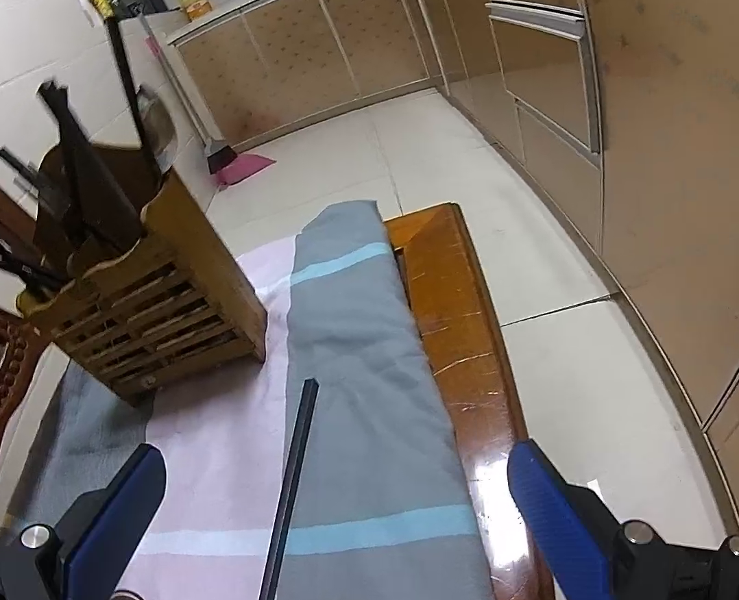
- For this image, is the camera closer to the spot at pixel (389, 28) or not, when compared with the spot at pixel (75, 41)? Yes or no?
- no
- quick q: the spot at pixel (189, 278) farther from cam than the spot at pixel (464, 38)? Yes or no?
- no
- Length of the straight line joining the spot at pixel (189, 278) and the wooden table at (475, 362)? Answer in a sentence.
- The distance is about 17.9 cm.
